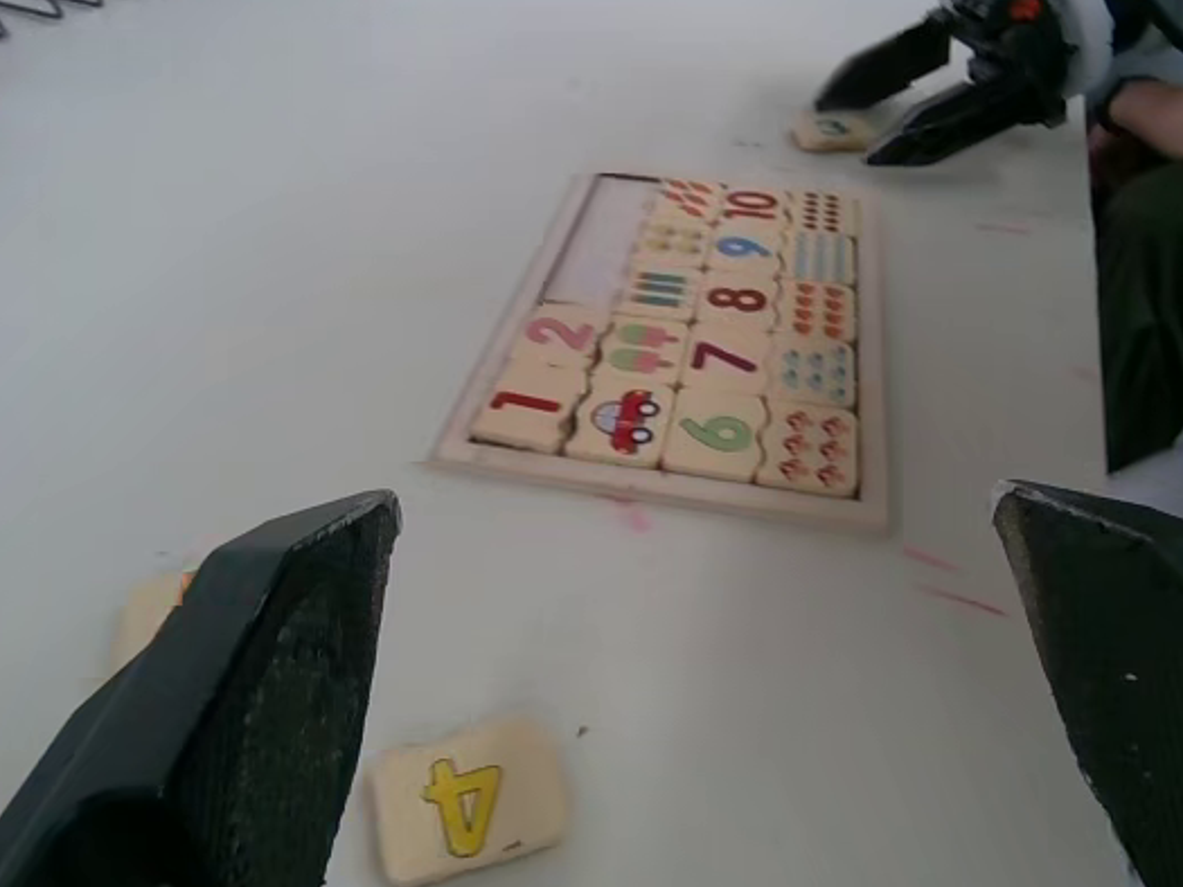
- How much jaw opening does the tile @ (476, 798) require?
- 3.8 cm
